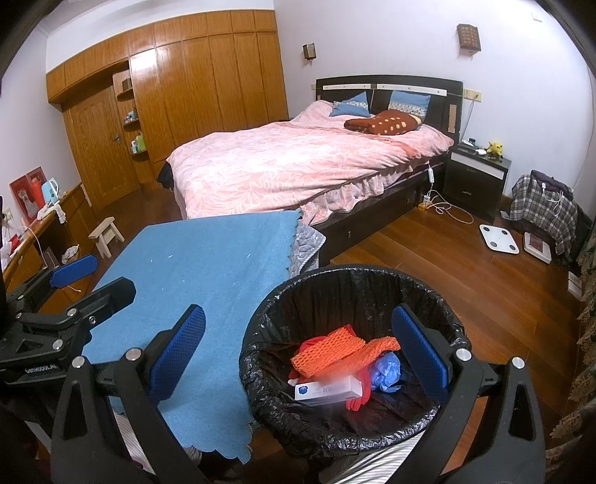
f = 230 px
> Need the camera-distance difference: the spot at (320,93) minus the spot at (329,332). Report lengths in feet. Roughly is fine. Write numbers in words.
seven feet
